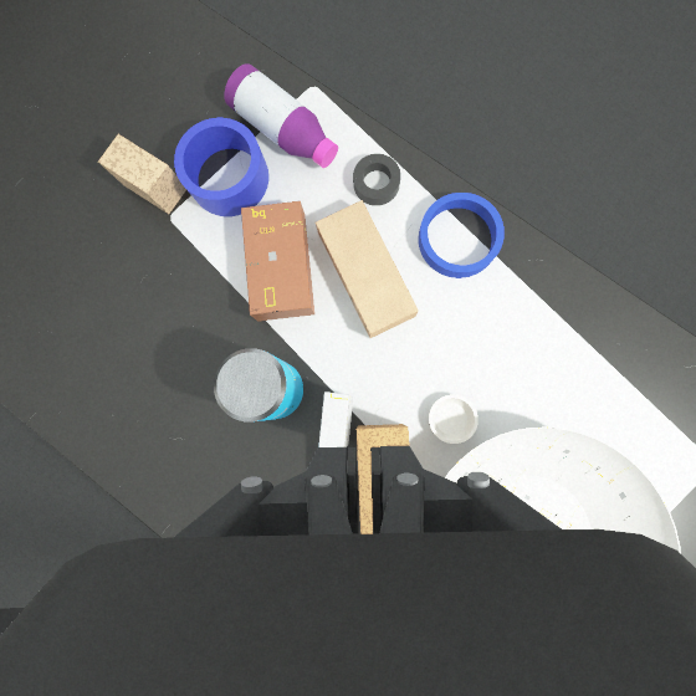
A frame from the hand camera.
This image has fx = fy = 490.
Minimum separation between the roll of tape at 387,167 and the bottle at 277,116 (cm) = 2.7 cm
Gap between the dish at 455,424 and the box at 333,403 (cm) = 8.4 cm
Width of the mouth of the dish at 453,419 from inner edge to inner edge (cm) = 4.5 cm
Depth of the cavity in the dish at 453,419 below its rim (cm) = 1.5 cm
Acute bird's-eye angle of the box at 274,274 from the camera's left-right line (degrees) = 84°
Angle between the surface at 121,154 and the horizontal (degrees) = 0°
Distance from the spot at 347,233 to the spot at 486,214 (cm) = 16.1 cm
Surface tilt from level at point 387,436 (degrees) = 0°
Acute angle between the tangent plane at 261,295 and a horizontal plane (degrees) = 0°
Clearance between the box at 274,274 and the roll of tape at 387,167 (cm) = 6.5 cm
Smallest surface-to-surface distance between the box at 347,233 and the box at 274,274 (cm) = 1.3 cm
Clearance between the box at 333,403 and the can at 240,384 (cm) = 3.4 cm
